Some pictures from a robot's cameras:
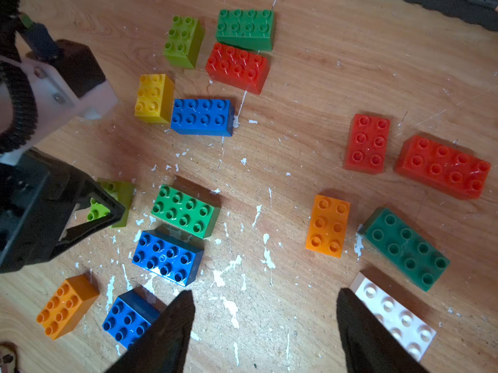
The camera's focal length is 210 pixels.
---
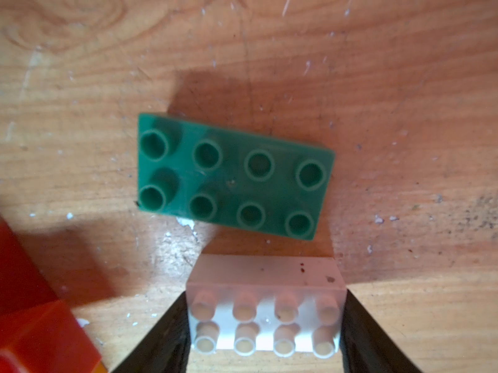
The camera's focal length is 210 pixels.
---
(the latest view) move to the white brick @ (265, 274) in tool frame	0.1 in left; 0.6 in up; 0.0 in forward
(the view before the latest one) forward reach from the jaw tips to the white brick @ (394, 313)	1.9 in
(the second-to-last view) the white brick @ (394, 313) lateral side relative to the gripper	right
